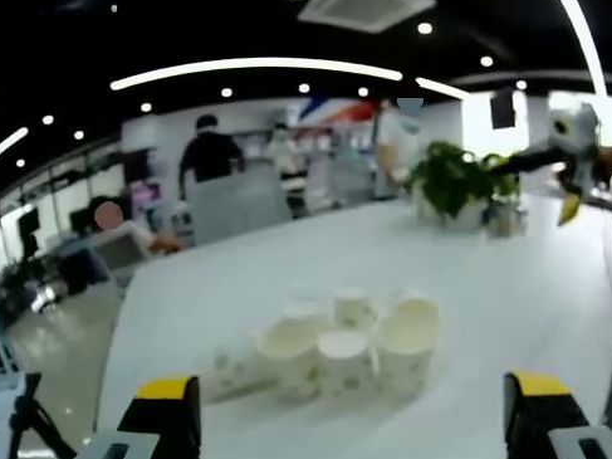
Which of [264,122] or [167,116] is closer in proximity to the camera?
[167,116]

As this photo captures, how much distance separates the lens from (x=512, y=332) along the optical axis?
29.7 cm

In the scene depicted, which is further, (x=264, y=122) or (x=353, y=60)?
(x=264, y=122)

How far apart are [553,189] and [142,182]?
15.389 ft

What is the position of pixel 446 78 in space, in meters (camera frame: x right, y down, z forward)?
(2.643, -3.159, 4.218)

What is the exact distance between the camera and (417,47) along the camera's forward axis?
10.974 ft

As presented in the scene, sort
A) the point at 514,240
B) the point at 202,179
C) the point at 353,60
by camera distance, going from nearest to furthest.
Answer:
the point at 514,240, the point at 202,179, the point at 353,60

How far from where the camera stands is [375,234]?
2.892ft

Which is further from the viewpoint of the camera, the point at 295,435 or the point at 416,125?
the point at 416,125

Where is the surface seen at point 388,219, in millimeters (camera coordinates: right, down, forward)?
(334, -45, 1050)

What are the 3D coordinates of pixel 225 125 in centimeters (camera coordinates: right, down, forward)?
(-152.2, -194.5, 455.0)

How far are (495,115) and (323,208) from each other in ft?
6.492

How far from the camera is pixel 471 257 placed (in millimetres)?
589

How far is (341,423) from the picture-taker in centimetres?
23.1

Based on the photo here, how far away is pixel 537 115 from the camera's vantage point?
3304mm

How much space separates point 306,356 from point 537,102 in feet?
19.150

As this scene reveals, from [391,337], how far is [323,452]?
0.143m

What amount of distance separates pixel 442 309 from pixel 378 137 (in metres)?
1.369

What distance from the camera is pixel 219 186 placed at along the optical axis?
1.110 m

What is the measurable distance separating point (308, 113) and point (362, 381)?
5567 millimetres

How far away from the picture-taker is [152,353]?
38.9cm

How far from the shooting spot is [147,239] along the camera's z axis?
1690 millimetres

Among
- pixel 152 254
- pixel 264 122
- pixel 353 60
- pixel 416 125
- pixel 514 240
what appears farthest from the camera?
pixel 264 122
